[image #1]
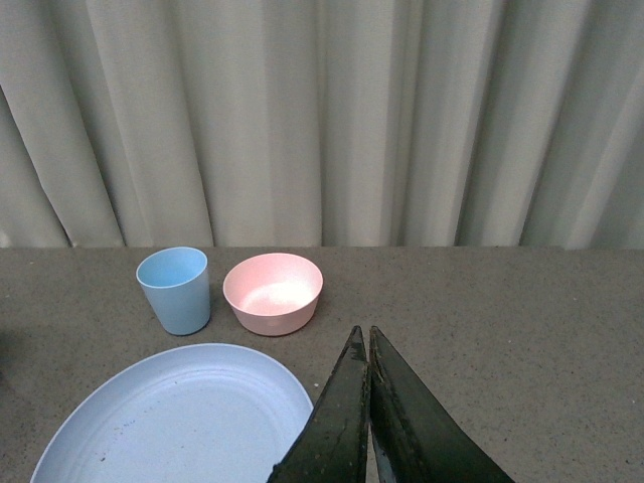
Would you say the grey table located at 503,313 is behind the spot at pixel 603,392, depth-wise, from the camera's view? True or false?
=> true
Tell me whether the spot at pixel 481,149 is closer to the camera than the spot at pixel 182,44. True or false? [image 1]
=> false
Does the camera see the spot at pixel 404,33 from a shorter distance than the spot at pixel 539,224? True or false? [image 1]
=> true
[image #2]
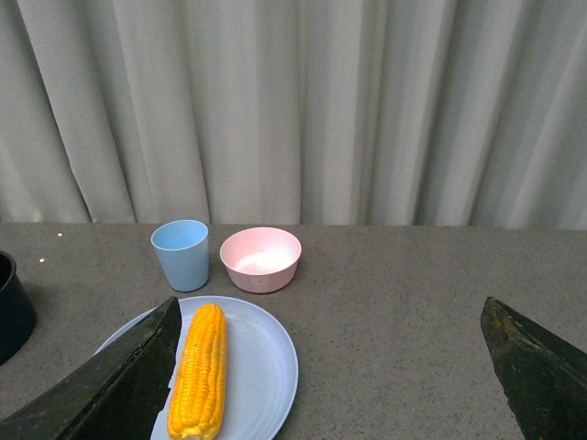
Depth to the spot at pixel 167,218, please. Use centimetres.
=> 68.8 cm
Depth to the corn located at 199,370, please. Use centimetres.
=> 35.1 cm
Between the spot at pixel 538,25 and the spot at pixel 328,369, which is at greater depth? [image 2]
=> the spot at pixel 538,25
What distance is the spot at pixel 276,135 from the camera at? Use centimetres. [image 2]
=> 60.1 cm
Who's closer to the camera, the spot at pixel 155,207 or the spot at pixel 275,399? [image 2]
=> the spot at pixel 275,399
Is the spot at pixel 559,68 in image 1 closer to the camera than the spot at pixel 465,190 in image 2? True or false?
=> true
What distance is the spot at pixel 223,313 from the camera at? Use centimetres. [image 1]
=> 50.6 cm
